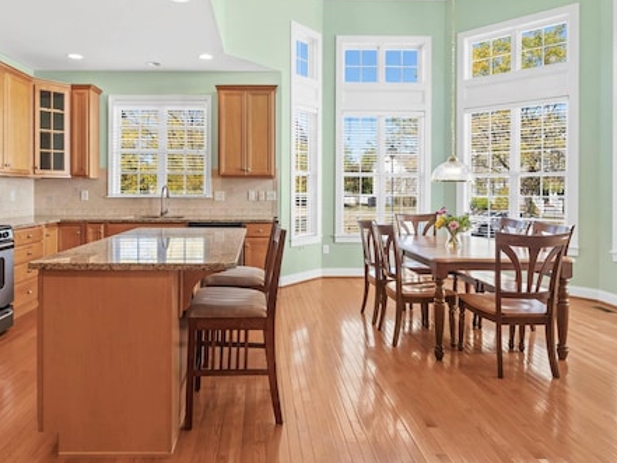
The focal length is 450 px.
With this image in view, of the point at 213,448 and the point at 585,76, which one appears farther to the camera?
the point at 585,76

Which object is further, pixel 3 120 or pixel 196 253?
pixel 3 120

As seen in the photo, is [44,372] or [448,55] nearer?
[44,372]

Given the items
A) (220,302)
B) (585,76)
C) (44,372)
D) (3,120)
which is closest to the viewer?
(44,372)

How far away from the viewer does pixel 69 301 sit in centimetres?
192

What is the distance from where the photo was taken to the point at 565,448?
7.52 feet

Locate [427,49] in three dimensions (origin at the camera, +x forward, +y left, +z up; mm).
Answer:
(6259, -1618, 2512)

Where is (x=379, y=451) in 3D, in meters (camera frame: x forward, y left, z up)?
(2.19, -0.32, -1.01)

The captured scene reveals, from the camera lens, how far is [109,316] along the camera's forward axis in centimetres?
195

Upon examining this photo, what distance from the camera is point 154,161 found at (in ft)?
18.3

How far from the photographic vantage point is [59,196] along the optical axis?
537 cm

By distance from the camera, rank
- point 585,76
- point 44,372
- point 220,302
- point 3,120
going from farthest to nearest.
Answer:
point 585,76, point 3,120, point 220,302, point 44,372

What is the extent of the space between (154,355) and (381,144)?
498 cm

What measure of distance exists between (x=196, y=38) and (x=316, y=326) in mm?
2981

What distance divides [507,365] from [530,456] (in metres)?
1.21

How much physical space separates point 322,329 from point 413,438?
1.77m

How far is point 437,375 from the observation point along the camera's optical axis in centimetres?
310

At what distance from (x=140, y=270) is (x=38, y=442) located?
1017 millimetres

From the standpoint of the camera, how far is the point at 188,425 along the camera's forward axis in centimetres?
228

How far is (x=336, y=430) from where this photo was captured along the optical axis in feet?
7.76

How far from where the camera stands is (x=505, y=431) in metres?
2.43

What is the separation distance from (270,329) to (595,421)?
1.76 metres

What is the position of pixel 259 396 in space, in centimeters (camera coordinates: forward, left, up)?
(270, 30, -97)
